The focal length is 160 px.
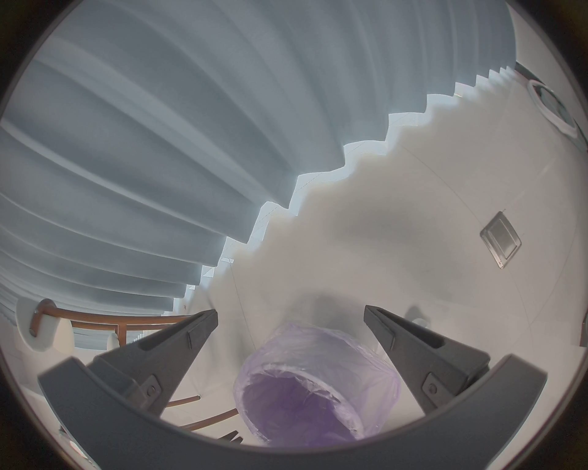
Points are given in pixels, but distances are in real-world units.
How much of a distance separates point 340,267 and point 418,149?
0.452 metres

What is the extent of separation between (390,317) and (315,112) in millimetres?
380

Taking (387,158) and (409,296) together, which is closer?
(409,296)

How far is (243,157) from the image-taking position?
1.112ft

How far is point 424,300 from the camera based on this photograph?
29.8cm

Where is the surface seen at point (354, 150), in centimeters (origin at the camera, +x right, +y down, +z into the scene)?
(21.5, -29.4, 49.6)

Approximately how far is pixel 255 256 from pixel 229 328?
0.312m

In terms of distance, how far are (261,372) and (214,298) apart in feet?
1.739

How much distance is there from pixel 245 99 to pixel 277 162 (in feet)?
0.642

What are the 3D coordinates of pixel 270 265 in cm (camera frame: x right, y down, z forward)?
(-7.9, 10.5, 53.2)

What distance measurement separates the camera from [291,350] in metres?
0.211

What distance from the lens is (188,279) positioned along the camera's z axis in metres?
0.628

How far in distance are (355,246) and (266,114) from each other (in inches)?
16.08

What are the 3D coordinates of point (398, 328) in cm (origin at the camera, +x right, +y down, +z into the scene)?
(5.1, 4.6, 6.2)

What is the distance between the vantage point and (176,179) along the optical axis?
0.331m

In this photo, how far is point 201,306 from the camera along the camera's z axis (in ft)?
2.194

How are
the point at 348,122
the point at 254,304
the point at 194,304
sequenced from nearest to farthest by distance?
the point at 348,122
the point at 254,304
the point at 194,304

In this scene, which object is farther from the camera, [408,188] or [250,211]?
[250,211]

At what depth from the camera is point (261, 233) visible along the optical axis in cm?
59.1

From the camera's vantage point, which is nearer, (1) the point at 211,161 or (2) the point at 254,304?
(1) the point at 211,161

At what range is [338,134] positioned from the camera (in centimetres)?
42.9

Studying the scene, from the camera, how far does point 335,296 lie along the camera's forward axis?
41.0cm

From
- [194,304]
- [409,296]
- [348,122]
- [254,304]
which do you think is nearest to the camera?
[409,296]
